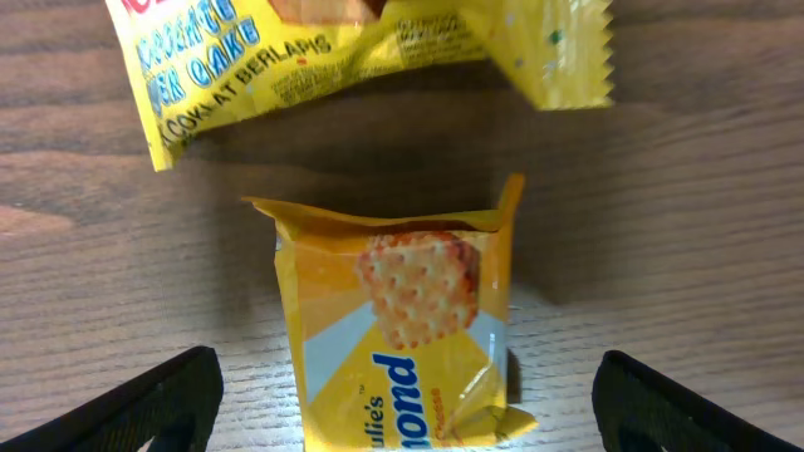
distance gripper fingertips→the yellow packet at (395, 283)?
2.3 cm
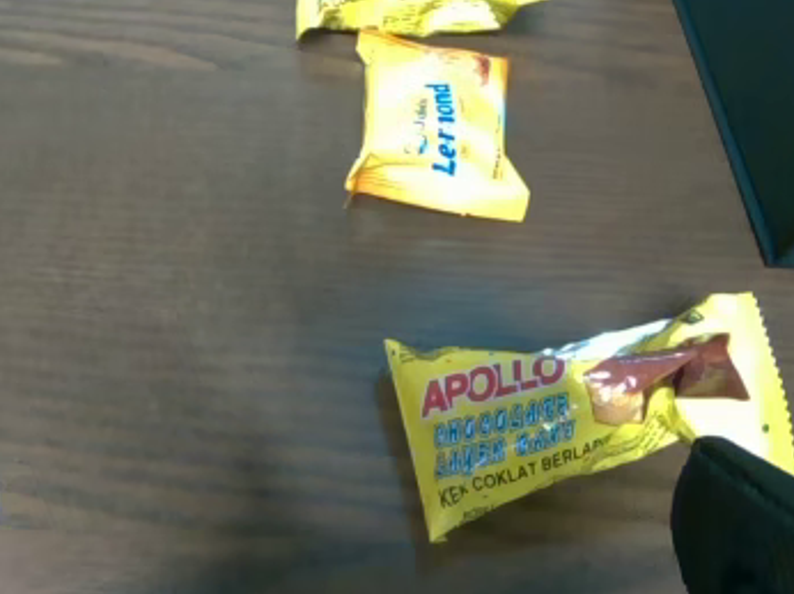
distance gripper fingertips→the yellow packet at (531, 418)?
10.6 cm
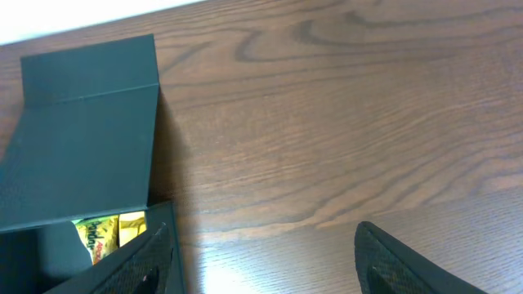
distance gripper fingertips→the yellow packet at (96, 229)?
32.5 cm
